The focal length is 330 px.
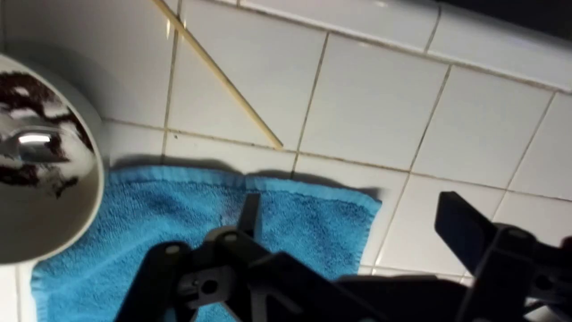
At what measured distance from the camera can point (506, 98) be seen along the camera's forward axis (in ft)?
0.959

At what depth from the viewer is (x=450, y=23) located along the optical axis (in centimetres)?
26.0

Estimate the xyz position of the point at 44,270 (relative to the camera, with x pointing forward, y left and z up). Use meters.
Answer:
(0.280, 0.208, -0.092)

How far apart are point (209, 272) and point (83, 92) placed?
0.670 feet

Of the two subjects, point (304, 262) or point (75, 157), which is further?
point (304, 262)

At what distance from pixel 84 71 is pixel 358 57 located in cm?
20.8

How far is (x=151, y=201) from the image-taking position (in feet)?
0.911

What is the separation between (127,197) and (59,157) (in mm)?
57

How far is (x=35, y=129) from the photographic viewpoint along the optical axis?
0.235 metres

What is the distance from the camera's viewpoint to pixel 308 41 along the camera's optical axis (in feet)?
0.830

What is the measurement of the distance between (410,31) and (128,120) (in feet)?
0.763

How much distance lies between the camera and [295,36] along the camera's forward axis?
9.87 inches

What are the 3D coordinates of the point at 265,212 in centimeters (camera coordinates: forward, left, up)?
(30.0, 2.1, -4.6)

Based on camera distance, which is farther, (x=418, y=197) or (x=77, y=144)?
(x=418, y=197)

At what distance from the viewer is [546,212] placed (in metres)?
0.343

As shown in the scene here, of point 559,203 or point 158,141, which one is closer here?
point 158,141

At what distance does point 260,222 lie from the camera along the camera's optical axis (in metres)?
0.150

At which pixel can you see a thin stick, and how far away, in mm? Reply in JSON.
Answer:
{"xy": [223, 78], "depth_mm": 254}
